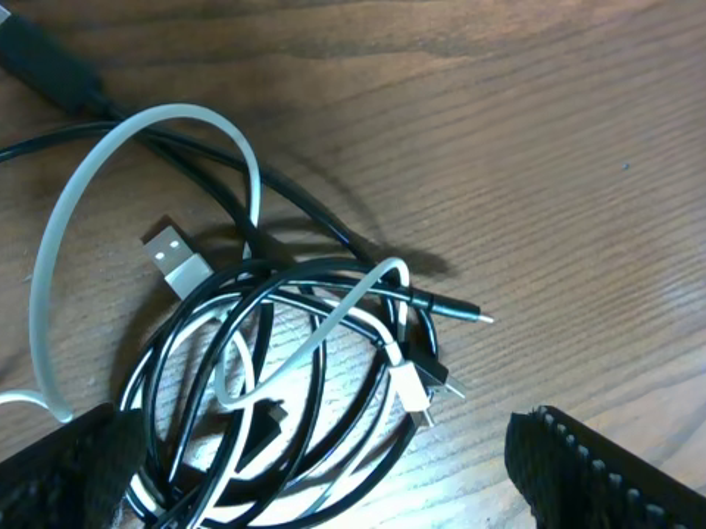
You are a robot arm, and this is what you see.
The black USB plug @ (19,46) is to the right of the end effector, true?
No
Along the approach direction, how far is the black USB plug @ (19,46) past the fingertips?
7.4 cm
